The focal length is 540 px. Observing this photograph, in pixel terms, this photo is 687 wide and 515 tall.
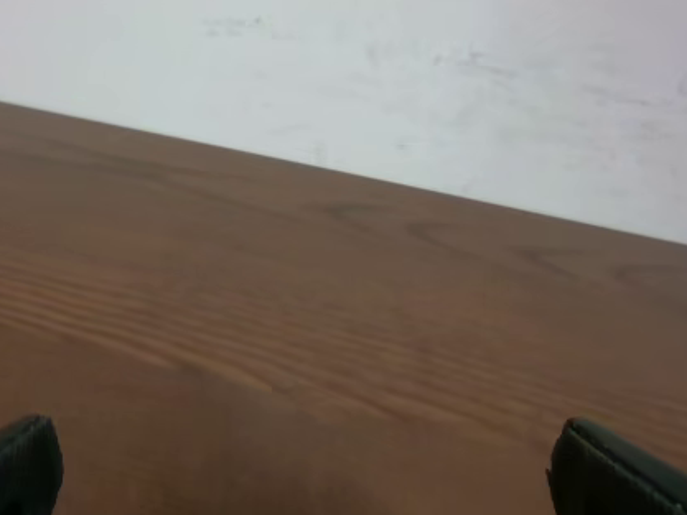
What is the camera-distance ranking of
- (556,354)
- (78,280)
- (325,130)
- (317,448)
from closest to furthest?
(317,448) → (78,280) → (556,354) → (325,130)

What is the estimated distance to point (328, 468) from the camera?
11.44 inches

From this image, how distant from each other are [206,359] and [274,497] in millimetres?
104

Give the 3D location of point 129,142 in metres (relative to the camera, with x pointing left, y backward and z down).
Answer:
(0.244, -0.590, -0.131)

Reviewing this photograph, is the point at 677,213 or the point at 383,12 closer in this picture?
the point at 383,12

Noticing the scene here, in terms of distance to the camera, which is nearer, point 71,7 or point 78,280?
point 78,280

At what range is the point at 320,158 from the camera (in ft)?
2.028

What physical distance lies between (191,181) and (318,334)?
247 mm

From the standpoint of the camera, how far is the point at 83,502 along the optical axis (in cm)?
24.5

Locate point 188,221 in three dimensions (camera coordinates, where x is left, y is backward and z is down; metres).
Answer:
(0.140, -0.473, -0.033)

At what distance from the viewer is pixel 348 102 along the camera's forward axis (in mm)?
582

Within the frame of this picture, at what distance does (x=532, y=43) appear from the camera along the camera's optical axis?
0.537 metres

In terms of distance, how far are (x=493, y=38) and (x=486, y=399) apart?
36.1cm

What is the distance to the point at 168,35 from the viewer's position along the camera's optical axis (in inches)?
22.18

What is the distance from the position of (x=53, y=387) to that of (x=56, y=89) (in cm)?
44.8

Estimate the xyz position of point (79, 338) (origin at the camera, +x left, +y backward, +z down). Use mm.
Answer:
(170, -331, 52)

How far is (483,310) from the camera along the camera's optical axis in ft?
1.464

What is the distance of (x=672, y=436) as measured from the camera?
1.197 feet

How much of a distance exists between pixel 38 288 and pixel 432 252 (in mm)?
333

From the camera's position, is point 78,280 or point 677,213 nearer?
point 78,280

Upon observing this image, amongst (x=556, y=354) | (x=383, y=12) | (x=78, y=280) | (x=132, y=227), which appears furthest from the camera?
(x=383, y=12)

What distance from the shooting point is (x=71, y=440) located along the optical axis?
27.0 cm

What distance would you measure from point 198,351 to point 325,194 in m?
0.269
